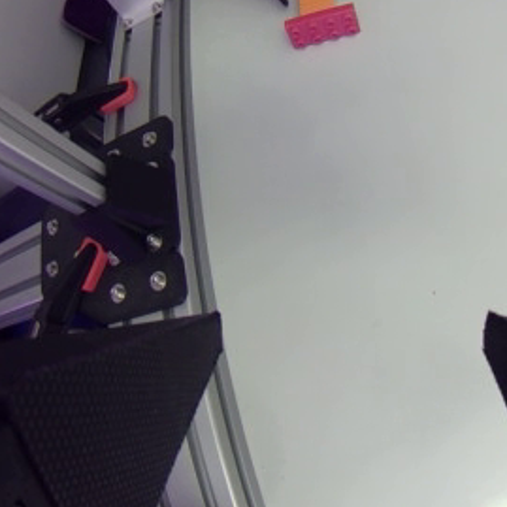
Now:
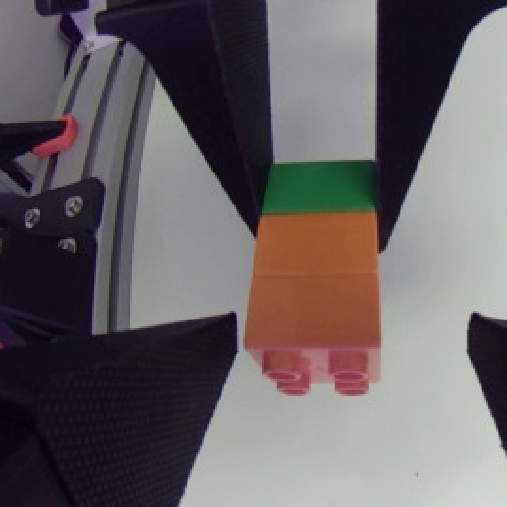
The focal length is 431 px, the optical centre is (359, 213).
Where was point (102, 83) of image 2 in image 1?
[149, 48]
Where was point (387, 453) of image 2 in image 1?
[410, 281]
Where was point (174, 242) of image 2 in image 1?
[231, 156]
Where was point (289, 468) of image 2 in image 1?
[338, 304]
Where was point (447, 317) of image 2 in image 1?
[443, 177]
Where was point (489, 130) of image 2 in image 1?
[462, 41]
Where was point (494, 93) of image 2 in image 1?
[465, 13]
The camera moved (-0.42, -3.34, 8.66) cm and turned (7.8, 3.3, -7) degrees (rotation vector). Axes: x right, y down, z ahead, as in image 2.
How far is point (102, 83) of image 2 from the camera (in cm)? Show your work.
Match in image 1: (149, 48)
Lens distortion: too large to triangulate
Depth ~ 29.1 cm
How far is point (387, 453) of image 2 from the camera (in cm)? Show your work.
Match in image 1: (410, 281)
Lens distortion: too large to triangulate
Depth ~ 19.2 cm
